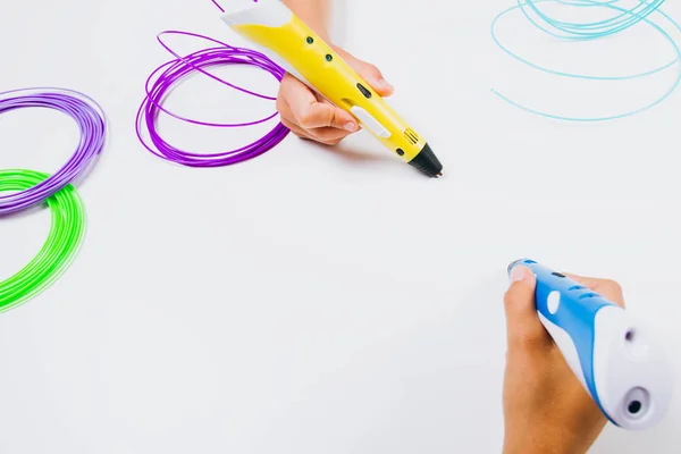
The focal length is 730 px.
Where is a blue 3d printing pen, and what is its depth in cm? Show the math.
Position in the image: (604, 350)
Edges: (529, 260), (661, 418)
Size in pixels = √((661 − 529)² + (418 − 260)²) = 206 px
Physical size ≈ 12.5 cm
Distance from the camera = focal length × physical size / size in pixels = 730 × 12.5 / 206 = 44.3 cm
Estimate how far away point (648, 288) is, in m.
0.63
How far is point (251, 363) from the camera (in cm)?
62.7
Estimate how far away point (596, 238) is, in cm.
66.2
